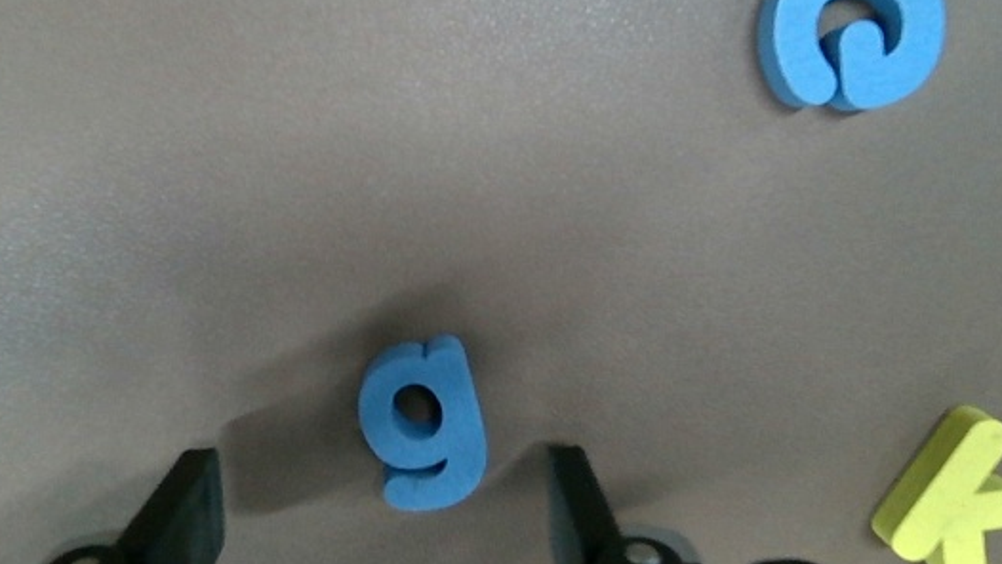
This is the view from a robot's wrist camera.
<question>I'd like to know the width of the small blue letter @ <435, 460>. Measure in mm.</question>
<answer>approximately 23mm</answer>
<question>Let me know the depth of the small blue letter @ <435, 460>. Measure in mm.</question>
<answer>approximately 144mm</answer>
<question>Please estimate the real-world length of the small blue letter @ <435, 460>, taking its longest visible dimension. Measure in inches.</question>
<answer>approximately 1.3in</answer>
